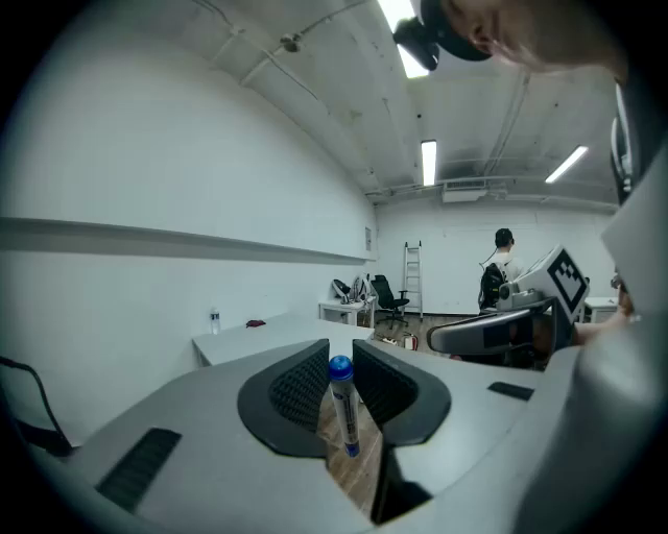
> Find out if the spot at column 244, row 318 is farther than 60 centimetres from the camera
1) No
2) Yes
2
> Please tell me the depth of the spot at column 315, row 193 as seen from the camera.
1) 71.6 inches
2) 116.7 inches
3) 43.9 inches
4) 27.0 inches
1
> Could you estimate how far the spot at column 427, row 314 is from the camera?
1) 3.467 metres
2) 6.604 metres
1
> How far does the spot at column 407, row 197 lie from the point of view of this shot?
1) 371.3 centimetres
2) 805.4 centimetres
1
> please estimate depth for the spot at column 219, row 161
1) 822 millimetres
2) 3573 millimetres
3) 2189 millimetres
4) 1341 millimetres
1
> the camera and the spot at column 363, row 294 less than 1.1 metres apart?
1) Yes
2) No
2
